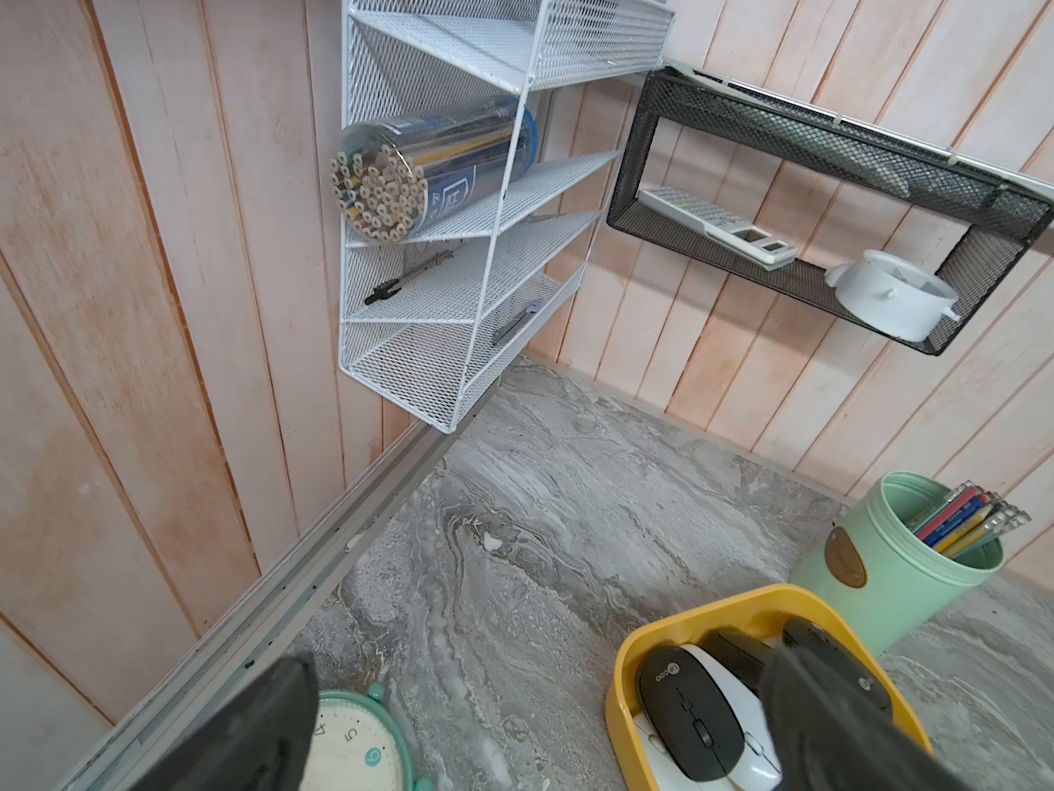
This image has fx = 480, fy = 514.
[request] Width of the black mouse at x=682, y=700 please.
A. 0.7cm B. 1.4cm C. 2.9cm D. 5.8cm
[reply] D. 5.8cm
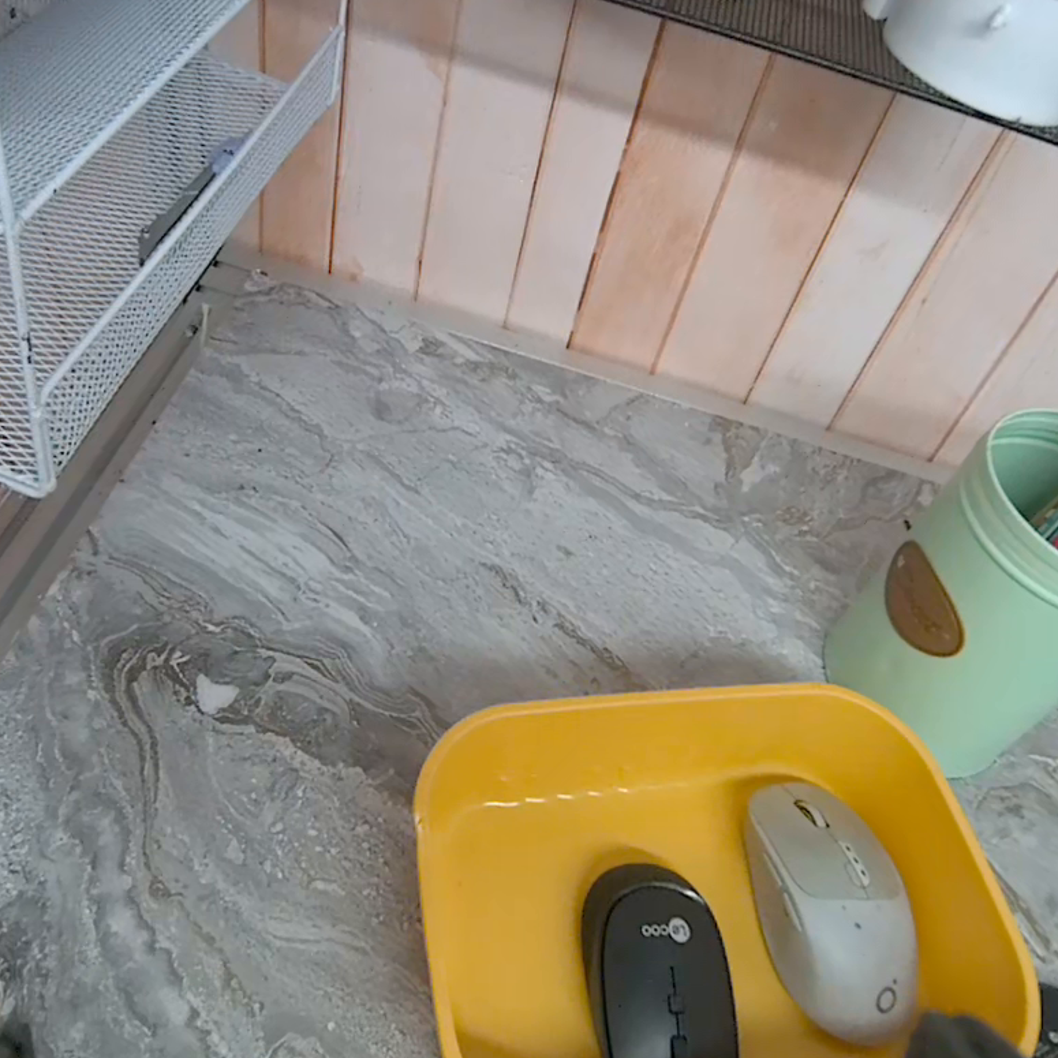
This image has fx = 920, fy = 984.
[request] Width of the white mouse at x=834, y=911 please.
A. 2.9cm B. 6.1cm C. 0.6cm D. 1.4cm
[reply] B. 6.1cm
